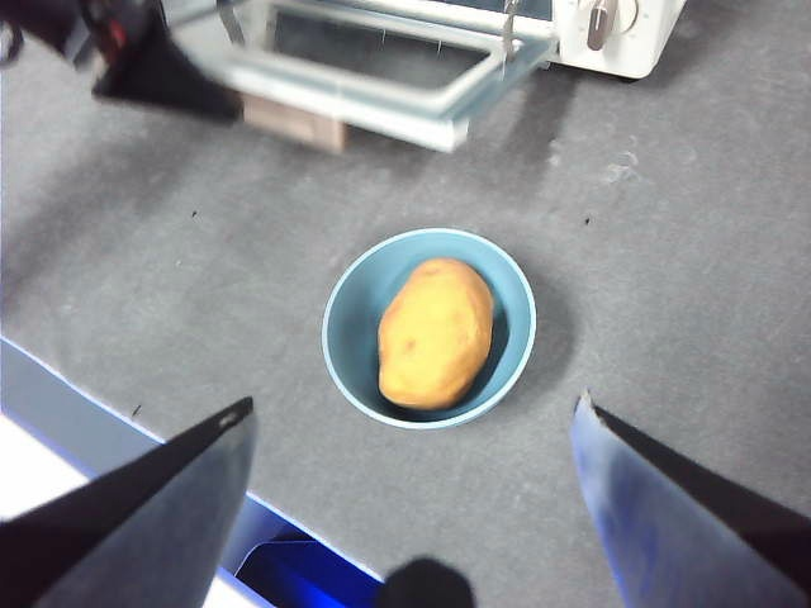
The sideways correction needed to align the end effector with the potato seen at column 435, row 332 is 0.4 inches right.
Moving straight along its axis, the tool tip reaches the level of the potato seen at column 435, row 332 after 6.7 inches.
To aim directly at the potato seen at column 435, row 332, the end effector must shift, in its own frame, down.
